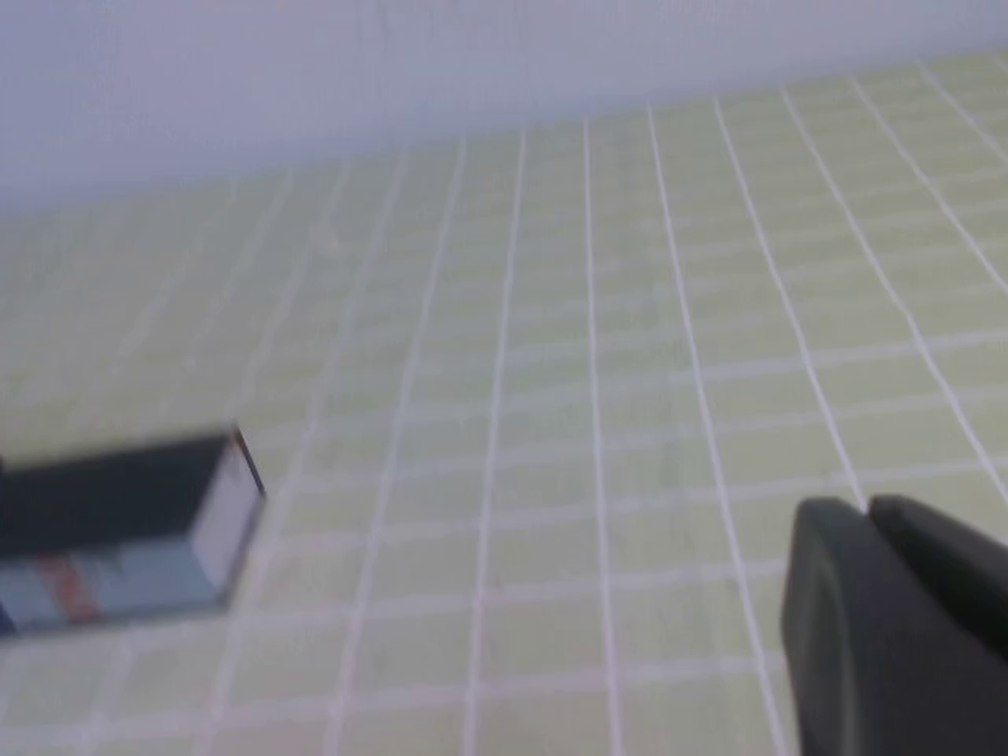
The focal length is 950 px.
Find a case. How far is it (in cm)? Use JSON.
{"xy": [118, 520], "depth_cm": 39.1}
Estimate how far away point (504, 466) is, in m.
0.434
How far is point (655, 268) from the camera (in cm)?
56.1
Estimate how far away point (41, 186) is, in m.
0.830
